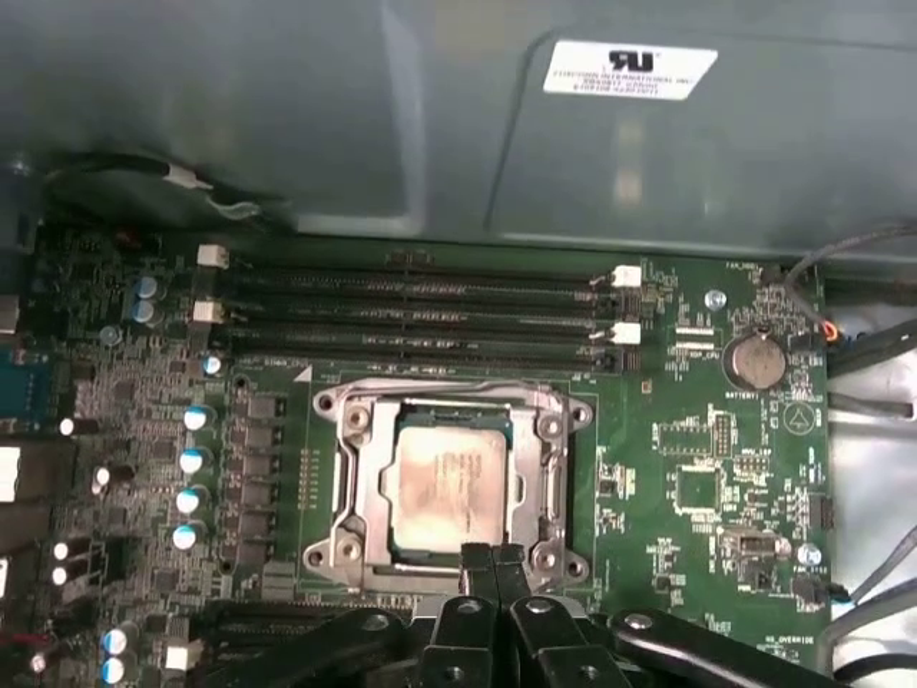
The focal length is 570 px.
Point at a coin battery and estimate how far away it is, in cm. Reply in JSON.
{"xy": [755, 357], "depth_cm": 21.1}
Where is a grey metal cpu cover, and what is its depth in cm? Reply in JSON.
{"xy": [373, 496], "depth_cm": 20.0}
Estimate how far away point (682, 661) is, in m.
0.10
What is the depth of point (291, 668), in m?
0.09
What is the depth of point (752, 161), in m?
0.14
